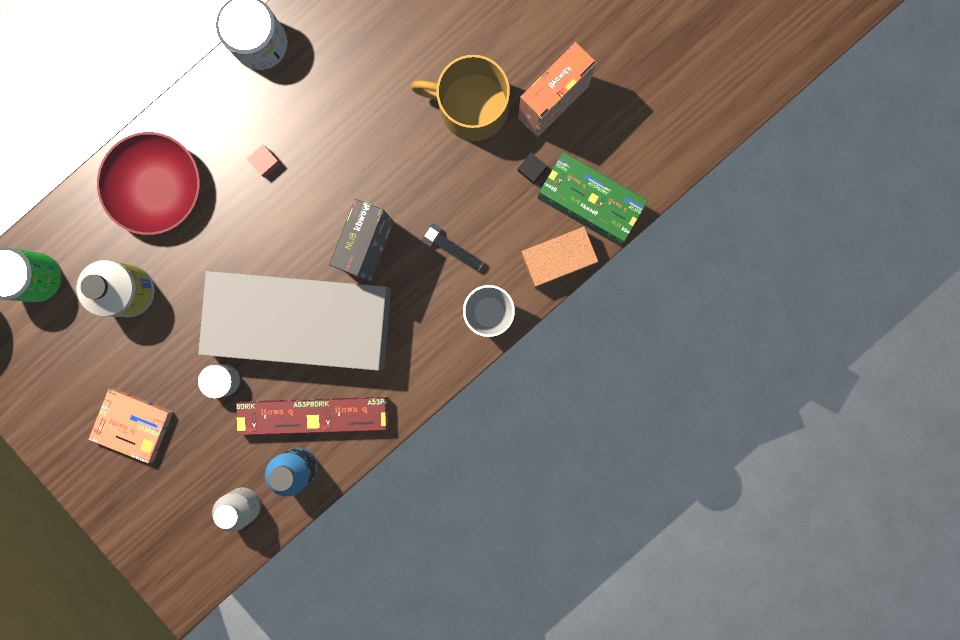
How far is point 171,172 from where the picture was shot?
178.7cm

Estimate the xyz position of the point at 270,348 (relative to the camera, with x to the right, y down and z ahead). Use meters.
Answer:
(-0.266, 0.036, 1.704)

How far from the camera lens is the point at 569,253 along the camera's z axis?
1728 millimetres

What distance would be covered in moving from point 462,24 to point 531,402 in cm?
100.2

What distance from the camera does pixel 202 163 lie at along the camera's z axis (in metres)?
1.790

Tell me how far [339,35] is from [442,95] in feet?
0.545

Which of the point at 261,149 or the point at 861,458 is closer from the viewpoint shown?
the point at 261,149

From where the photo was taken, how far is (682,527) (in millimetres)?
2607

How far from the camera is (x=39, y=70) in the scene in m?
2.635

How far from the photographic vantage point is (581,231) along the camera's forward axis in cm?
172.8

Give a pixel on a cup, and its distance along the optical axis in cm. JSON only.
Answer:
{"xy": [488, 310], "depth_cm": 177.9}

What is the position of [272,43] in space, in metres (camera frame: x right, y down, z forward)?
(-0.264, -0.351, 1.703)

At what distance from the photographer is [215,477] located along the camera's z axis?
5.856ft

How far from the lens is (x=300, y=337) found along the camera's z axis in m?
1.704

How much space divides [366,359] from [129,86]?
119.1 cm

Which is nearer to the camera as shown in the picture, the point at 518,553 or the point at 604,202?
the point at 604,202

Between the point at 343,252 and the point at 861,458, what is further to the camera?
the point at 861,458

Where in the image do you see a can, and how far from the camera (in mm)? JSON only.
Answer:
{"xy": [251, 33], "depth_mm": 1681}

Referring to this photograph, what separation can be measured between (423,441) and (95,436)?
0.947 metres
